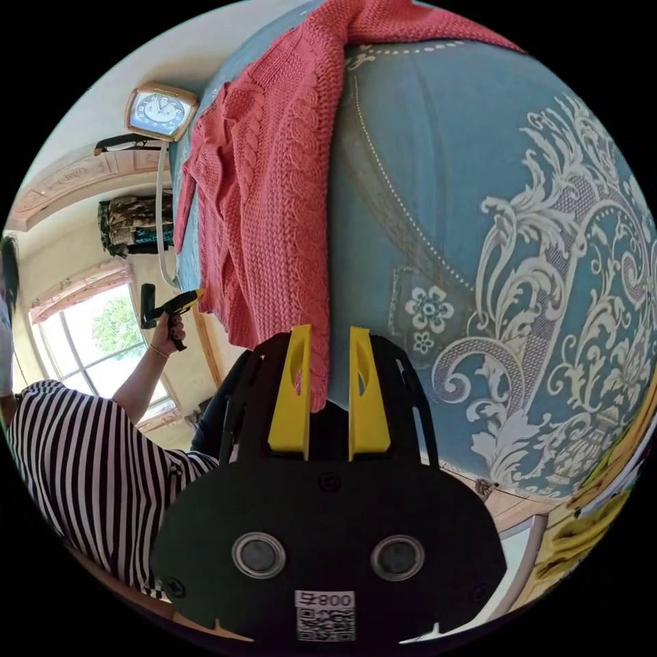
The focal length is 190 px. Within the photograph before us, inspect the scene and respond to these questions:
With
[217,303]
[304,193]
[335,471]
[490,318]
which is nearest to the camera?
[335,471]

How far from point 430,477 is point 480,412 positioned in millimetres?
147

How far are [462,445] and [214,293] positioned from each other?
55.4 centimetres

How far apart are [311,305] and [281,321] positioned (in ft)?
0.149

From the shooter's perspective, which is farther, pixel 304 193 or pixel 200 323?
pixel 200 323

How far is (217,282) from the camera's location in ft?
1.274

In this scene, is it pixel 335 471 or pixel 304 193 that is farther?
pixel 304 193

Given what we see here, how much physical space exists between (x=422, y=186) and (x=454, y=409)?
20.2 centimetres

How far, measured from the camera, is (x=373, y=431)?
0.211ft

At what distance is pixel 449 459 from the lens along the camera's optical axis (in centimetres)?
17.3

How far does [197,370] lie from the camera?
3.087m

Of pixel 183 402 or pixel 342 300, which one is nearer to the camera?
pixel 342 300

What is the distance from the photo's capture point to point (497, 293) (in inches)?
4.26

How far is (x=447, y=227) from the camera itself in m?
0.119

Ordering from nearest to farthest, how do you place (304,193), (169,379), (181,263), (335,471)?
(335,471), (304,193), (181,263), (169,379)

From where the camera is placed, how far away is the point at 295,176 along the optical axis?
150mm

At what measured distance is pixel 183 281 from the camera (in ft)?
2.356

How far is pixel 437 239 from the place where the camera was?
0.127m

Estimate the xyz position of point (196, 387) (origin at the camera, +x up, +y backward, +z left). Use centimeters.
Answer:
(-105.1, -315.1, 267.2)

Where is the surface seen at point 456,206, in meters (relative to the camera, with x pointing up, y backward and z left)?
(0.097, -0.107, -0.095)

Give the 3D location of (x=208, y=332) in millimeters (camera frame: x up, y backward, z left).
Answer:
(25, -2992, 2178)

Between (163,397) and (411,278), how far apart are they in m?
4.436

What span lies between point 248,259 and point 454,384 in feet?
0.919
